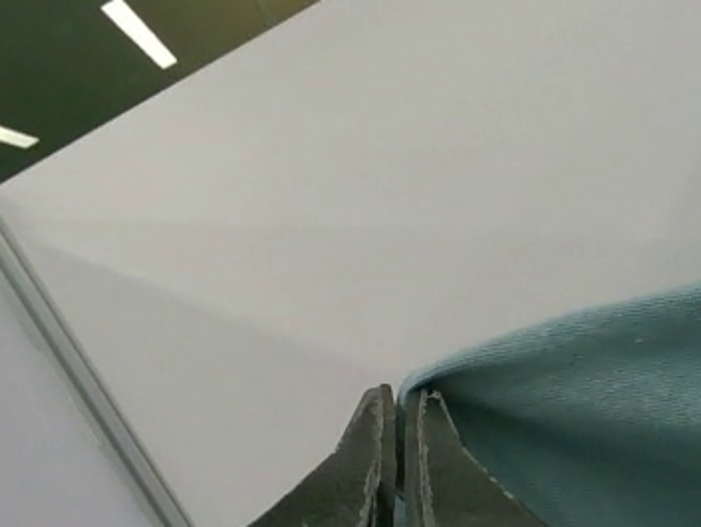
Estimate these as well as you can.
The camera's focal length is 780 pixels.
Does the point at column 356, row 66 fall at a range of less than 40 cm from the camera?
No
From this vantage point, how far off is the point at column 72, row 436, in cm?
Around 84.2 cm
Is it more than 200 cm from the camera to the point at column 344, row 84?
No
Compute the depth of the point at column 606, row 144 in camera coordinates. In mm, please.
Around 869 mm
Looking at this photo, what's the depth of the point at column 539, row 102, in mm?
Around 868 mm
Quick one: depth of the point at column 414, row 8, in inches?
Around 34.1 in
